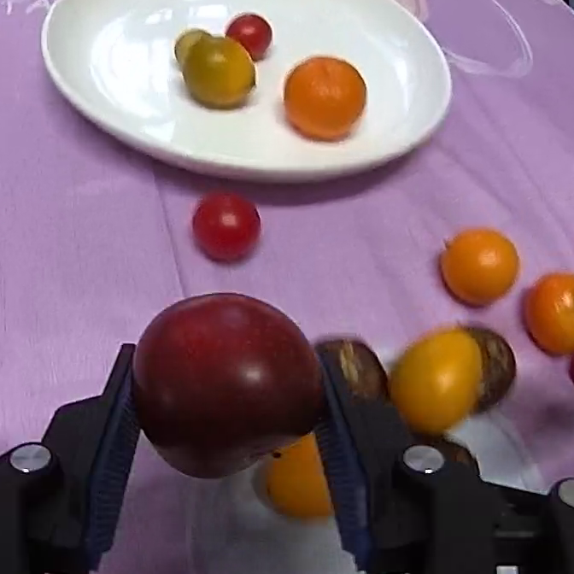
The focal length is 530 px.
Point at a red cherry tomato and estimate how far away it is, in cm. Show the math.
Location: (225, 218)
Edges: (226, 193), (226, 261)
Apparent span = 261 - 193 = 68 px
True span ≈ 3.0 cm
Depth = focal length × true span / apparent span = 530 × 3.0 / 68 = 23.4 cm
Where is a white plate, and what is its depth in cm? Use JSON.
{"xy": [111, 32], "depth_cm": 32.8}
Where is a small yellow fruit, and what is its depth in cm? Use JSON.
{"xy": [438, 376], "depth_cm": 17.2}
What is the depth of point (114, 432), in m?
0.087
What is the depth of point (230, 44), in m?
0.275
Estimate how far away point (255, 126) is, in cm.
28.9
